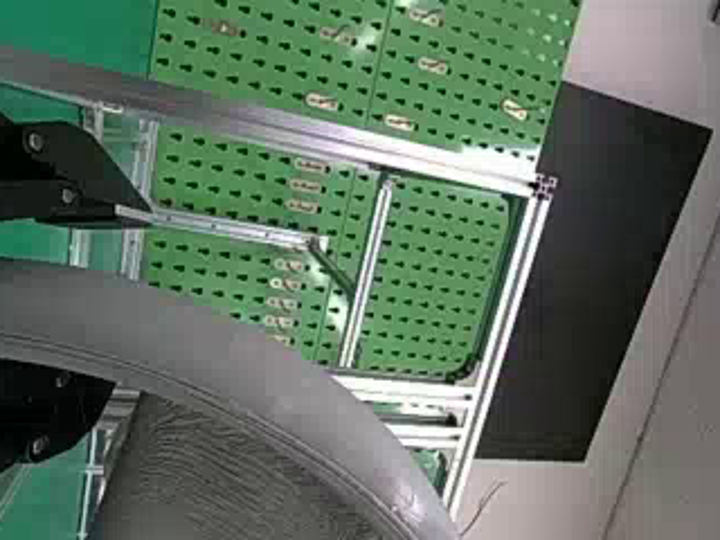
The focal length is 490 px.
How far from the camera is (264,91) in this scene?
1.10 m

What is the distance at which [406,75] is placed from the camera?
3.879 feet

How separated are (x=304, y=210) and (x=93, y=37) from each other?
0.61 metres

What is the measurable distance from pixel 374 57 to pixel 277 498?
1160 mm

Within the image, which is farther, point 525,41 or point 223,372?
point 525,41

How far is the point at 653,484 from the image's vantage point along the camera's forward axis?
184.2 centimetres

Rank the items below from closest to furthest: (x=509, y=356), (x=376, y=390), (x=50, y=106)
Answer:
(x=376, y=390)
(x=50, y=106)
(x=509, y=356)

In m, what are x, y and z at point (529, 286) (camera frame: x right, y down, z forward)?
(0.524, 0.052, 1.516)

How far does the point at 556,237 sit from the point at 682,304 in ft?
2.19

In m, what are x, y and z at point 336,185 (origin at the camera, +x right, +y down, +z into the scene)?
(-0.059, -0.208, 1.198)

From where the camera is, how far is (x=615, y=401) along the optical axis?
1.80 m

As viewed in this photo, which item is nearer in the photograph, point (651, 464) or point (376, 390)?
point (376, 390)

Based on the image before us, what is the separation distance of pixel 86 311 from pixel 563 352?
171.5cm

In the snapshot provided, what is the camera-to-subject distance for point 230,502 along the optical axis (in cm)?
14.7

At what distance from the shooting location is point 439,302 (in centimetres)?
135.6

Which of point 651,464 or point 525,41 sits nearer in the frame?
point 525,41

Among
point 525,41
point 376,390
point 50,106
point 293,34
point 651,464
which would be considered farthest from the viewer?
point 651,464

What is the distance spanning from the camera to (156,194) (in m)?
1.09

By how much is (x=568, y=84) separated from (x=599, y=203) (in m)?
0.38

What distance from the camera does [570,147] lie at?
4.695ft

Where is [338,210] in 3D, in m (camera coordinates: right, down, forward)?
(-0.054, -0.149, 1.216)

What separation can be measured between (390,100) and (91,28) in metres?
0.70

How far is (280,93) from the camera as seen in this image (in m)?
1.11
